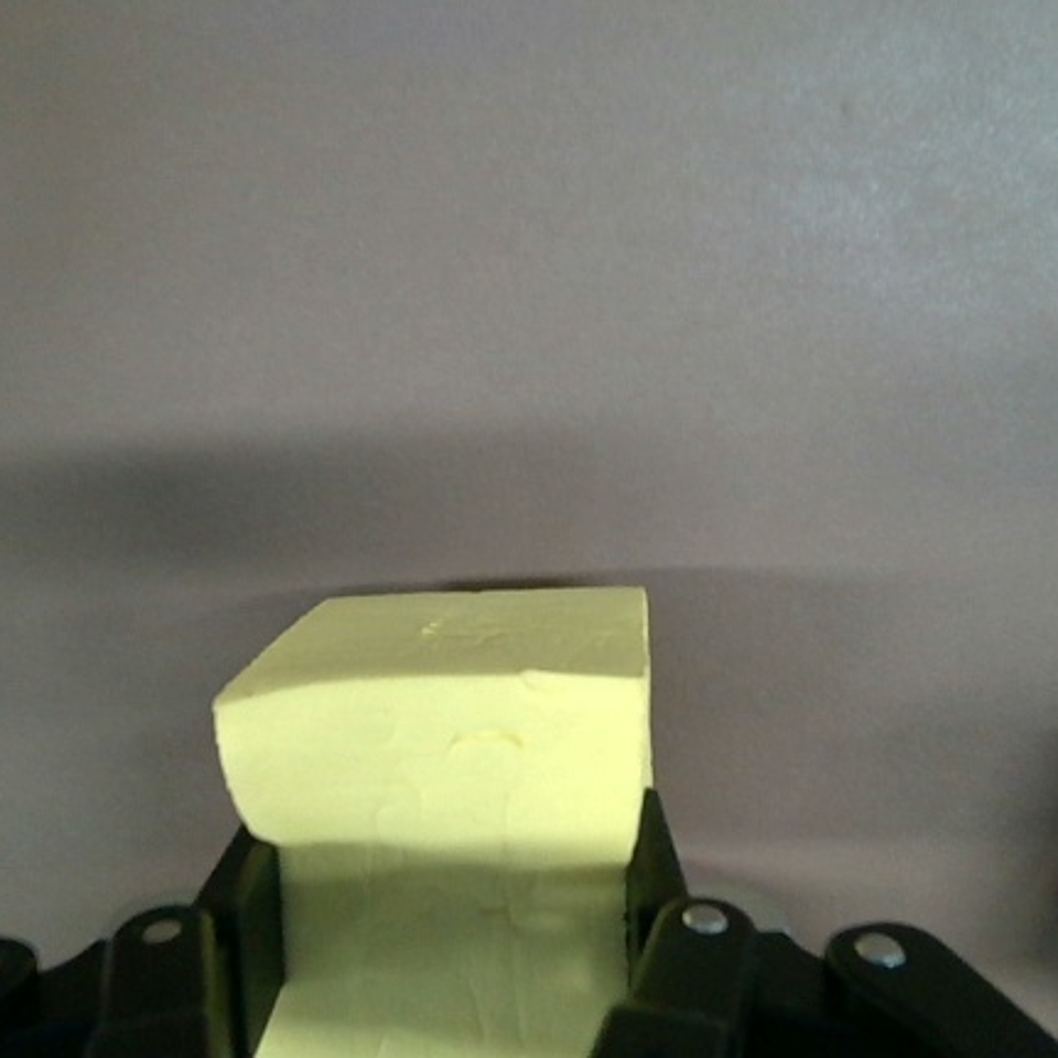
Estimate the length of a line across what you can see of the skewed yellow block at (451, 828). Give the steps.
True size ≈ 5.7 cm
Opposite edges: (249, 828), (634, 828)
Size in the image = 634 - 249 = 385 px
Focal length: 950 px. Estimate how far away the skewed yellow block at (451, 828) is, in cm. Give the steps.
Depth = focal length * true size / size in the image = 950 * 5.7 / 385 = 14.1 cm
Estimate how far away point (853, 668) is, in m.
0.209
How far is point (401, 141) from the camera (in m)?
0.203
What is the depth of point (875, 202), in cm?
19.5
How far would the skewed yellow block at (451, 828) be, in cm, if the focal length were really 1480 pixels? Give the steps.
Depth = focal length * true size / size in the image = 1480 * 5.7 / 385 = 21.9 cm
